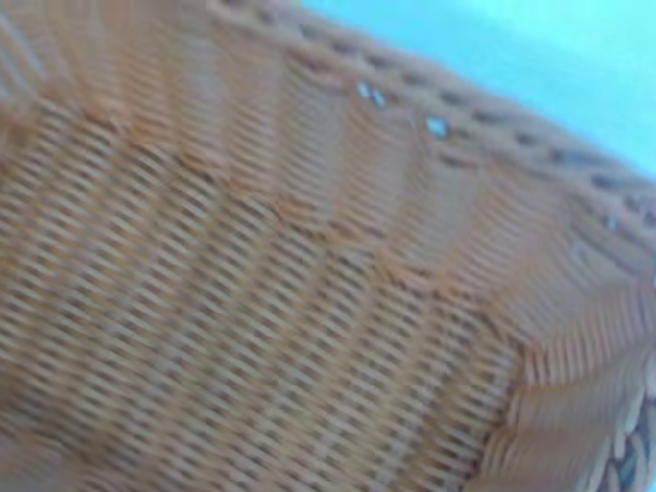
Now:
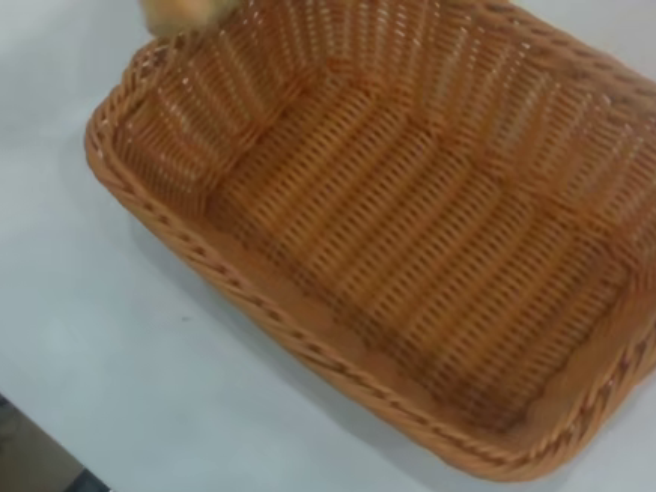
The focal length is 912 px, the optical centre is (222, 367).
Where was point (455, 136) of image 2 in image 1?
[241, 179]
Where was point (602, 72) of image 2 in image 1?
[418, 91]
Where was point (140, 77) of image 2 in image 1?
out of view
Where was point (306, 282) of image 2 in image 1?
[73, 439]
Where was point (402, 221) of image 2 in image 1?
[191, 324]
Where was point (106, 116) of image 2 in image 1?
out of view
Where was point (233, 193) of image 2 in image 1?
out of view
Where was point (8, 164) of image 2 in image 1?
out of view
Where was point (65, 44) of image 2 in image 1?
out of view
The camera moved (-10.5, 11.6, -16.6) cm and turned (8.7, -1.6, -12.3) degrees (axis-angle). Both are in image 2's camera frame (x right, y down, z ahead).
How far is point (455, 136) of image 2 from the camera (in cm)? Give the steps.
Same point in image 1: (241, 179)
Lens distortion: small
Without the rotation = (241, 179) rotated by (-8.7, 1.6, 12.3) degrees = (290, 330)
Shift in y = 330 − 136 = 194 px
Pixels from centre = 330 − 367 = -37 px
Depth = (focal length × move down − pixels from centre × move ahead) / shift = (912 × 11.6 − (-37) × (-16.6)) / 194 = (10579.2 − 614.2) / 194 = 9965 / 194 = 51.4 cm
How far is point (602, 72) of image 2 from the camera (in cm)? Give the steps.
Same point in image 1: (418, 91)
Lens distortion: small
Without the rotation = (418, 91) rotated by (-8.7, 1.6, 12.3) degrees = (477, 283)
Shift in y = 283 − 72 = 211 px
Pixels from centre = 283 − 367 = -84 px
Depth = (focal length × move down − pixels from centre × move ahead) / shift = (912 × 11.6 − (-84) × (-16.6)) / 211 = (10579.2 − 1394.4) / 211 = 9184.8 / 211 = 43.5 cm
